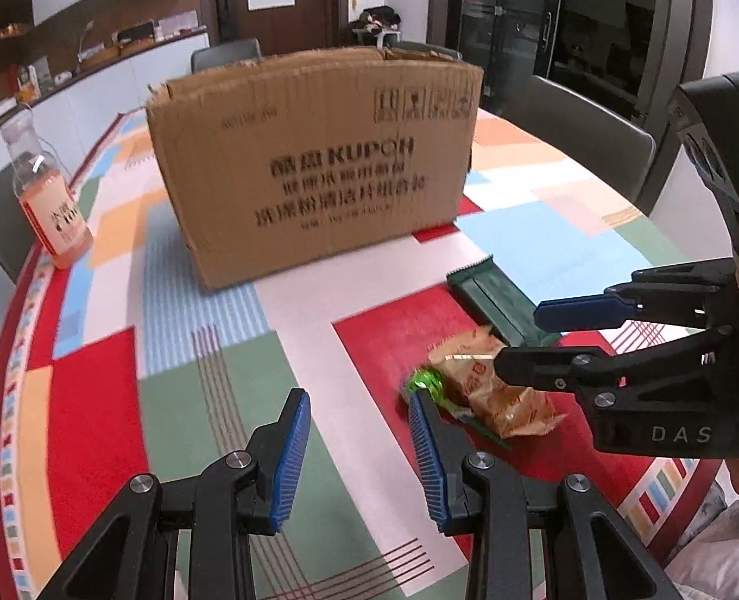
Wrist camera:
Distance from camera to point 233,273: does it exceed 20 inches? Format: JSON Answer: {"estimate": false}
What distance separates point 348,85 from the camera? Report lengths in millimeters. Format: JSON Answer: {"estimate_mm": 171}
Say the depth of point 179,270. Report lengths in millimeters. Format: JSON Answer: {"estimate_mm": 262}
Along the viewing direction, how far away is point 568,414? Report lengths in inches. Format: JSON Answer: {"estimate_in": 7.2}
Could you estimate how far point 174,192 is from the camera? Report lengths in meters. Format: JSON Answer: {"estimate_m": 0.170}
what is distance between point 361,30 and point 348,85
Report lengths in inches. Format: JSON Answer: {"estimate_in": 89.5}
